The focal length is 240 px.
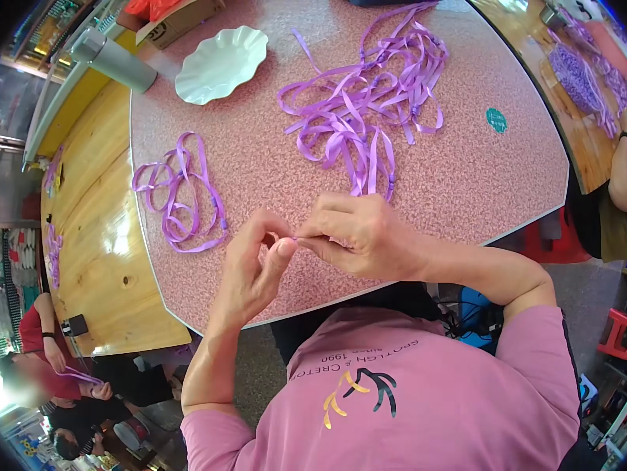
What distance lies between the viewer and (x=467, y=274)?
9.02 inches

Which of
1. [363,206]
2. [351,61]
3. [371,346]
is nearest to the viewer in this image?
[363,206]

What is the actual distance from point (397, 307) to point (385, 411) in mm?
269

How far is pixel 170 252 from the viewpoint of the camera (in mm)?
372

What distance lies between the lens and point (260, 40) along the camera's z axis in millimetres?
318

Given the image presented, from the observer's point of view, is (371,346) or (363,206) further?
(371,346)

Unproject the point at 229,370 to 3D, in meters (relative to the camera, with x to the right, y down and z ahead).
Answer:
(-0.121, 0.189, 0.287)

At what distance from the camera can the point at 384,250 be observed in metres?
0.205

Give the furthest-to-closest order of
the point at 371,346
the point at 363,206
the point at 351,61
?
the point at 351,61, the point at 371,346, the point at 363,206

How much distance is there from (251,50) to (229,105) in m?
0.119

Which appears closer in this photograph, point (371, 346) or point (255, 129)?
point (371, 346)

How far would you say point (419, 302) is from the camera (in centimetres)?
43.0

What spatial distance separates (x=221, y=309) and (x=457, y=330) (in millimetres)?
714

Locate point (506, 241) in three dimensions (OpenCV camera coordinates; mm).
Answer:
(942, 17, 900)

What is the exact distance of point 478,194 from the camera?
29.9cm

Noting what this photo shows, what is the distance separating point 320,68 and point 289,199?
22.7 cm

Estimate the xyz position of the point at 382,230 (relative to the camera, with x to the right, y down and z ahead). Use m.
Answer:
(0.059, -0.004, 0.201)

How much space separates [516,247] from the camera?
88.7 centimetres

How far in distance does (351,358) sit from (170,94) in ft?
1.883

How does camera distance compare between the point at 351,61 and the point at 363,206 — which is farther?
the point at 351,61

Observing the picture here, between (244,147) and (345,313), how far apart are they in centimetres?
34.1

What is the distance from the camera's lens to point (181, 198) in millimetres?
367

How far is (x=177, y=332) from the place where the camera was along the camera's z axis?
0.436 metres
